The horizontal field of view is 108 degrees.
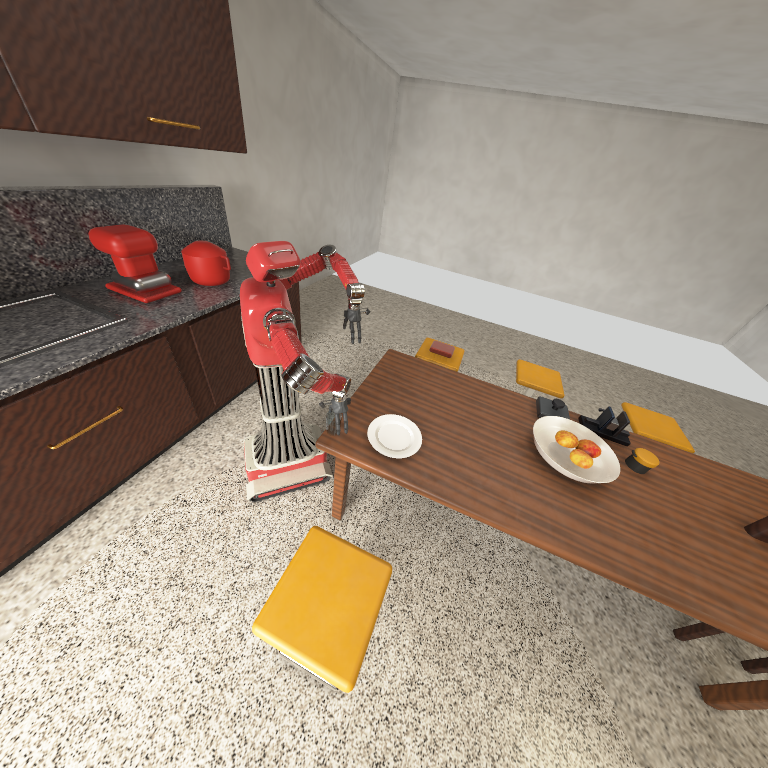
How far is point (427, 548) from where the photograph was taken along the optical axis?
5.848ft

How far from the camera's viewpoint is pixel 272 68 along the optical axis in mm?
2809

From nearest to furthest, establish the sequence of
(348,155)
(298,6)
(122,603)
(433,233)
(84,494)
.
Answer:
(122,603) → (84,494) → (298,6) → (348,155) → (433,233)

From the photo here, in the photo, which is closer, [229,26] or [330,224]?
[229,26]

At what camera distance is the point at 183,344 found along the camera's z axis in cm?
183.1

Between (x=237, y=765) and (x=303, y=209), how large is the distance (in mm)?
4937

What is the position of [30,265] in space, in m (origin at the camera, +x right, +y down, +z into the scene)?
(-2.070, -0.694, 1.622)

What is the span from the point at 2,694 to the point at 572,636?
8.623 feet

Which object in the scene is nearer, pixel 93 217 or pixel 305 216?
pixel 93 217

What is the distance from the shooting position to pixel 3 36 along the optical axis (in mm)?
963

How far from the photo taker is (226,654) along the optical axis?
129.4 centimetres

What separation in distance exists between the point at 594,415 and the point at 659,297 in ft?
14.387

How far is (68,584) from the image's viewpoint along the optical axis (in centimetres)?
139.7

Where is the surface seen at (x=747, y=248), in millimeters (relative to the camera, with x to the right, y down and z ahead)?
(6166, -2299, 4699)

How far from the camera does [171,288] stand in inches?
74.18

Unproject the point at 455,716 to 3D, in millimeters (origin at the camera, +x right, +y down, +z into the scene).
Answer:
(323, 1504, 1253)

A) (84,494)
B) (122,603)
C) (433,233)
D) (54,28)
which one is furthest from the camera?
(433,233)

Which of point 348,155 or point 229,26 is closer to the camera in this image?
point 229,26

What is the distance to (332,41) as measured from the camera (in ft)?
11.126

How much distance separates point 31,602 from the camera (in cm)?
132.8

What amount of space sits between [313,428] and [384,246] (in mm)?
6136

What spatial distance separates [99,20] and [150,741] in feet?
9.553

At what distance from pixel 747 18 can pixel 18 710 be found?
5792 millimetres
